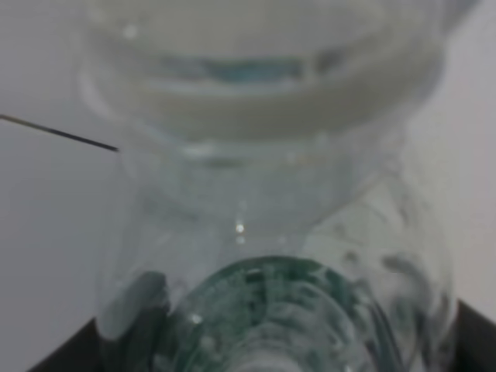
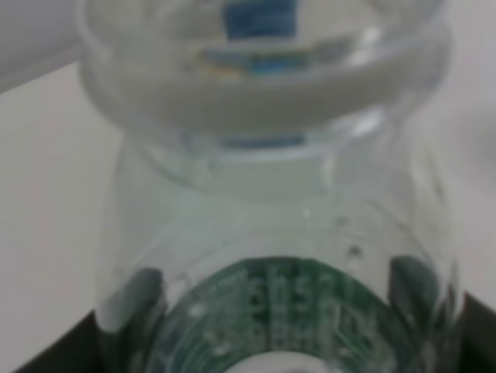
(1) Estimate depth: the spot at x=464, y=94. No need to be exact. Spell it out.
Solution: Twenty-six centimetres.
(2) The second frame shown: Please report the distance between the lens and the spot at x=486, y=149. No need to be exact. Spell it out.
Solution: Twenty-two centimetres.
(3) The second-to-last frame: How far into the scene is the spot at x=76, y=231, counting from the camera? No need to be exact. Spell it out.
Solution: Thirty-three centimetres.
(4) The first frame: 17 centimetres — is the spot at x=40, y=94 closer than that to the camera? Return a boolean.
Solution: False
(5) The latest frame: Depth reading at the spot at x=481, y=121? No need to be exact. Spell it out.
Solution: Twenty-four centimetres.
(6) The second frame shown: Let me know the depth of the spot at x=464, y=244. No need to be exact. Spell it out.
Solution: Eighteen centimetres.
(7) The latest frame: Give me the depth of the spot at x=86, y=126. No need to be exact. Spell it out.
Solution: Twenty-four centimetres.
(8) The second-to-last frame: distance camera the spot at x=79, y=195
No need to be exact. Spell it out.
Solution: Thirty-three centimetres.
